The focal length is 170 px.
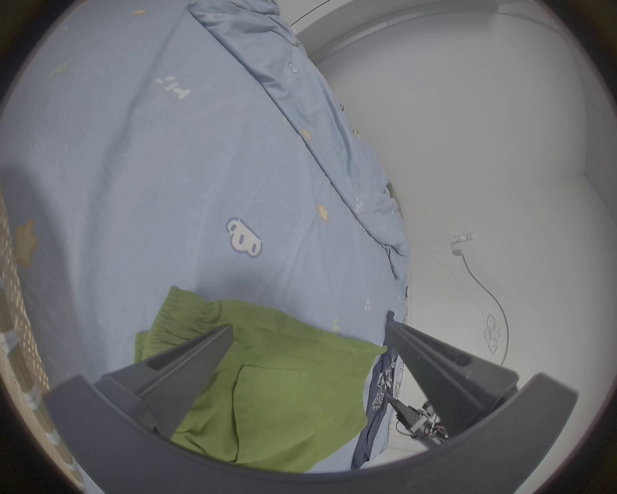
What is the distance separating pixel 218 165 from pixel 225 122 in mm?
77

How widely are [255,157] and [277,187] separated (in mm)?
56

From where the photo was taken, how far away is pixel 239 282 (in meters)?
0.177

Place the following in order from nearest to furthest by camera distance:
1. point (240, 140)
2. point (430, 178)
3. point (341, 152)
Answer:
point (240, 140) → point (341, 152) → point (430, 178)

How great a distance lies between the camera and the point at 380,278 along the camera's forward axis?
1.980 ft

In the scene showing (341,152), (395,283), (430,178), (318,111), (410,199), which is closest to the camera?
(318,111)

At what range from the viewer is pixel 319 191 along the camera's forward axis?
0.347m

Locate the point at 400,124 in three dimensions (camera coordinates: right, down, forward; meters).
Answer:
(0.701, -0.924, 0.979)

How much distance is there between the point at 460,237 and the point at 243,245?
1.477 metres

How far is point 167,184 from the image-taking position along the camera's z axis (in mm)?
126

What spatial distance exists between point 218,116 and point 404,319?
1219 millimetres

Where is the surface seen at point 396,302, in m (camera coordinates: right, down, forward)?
(0.464, 0.295, 0.788)

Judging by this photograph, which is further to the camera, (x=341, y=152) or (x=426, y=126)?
(x=426, y=126)

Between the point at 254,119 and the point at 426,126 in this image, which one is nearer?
the point at 254,119

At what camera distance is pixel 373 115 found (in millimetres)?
997

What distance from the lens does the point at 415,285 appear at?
1.039 metres

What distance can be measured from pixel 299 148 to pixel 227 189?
8.17 inches

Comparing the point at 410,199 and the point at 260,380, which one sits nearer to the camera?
the point at 260,380

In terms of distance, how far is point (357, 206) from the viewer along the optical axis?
0.469 metres

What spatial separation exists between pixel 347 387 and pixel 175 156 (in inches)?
18.75

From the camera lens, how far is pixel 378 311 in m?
0.531

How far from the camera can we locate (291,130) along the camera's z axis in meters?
0.306

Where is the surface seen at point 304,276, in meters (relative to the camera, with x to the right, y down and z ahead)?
(-0.007, 0.047, 0.263)
